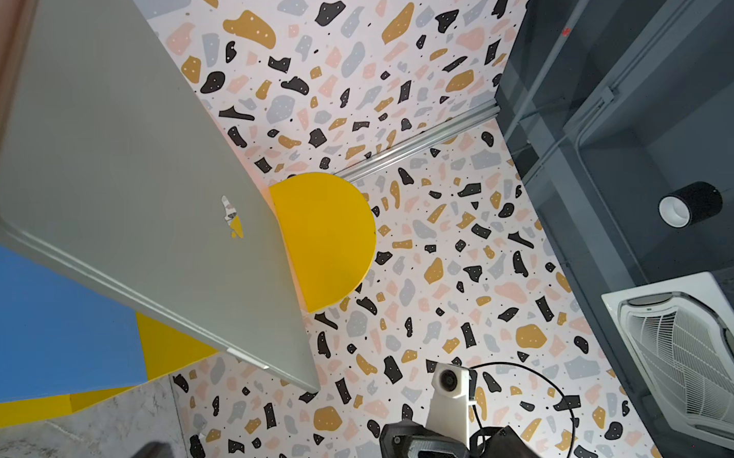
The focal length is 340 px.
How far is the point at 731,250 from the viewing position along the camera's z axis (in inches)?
86.05

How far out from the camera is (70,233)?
0.100 metres

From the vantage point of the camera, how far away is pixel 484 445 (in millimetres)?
381

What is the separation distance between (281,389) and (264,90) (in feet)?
1.958

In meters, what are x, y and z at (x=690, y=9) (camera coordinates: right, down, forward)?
(1.487, -0.945, 1.865)

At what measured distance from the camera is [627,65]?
2.141 meters

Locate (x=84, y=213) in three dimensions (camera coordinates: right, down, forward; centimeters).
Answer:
(-9.7, -0.5, 11.0)

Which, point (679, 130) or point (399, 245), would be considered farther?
point (679, 130)

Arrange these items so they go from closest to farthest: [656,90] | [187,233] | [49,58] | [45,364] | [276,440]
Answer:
1. [49,58]
2. [187,233]
3. [45,364]
4. [276,440]
5. [656,90]

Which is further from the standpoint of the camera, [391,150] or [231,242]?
[391,150]

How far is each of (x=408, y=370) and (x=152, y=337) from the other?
53.9 cm

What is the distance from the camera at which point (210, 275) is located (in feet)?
0.611

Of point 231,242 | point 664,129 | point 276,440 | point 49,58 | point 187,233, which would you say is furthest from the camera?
point 664,129

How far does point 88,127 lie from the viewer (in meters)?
0.130

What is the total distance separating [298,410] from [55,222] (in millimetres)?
769

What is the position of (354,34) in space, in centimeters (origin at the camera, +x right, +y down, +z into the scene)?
(-2.3, -26.6, 53.7)

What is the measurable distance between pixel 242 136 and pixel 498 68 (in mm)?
537

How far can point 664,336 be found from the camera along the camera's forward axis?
6.506 ft

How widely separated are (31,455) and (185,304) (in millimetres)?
500

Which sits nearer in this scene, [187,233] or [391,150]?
[187,233]

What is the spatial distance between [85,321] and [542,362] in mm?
848

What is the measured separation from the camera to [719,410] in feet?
5.841

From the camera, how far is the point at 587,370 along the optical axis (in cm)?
76.6
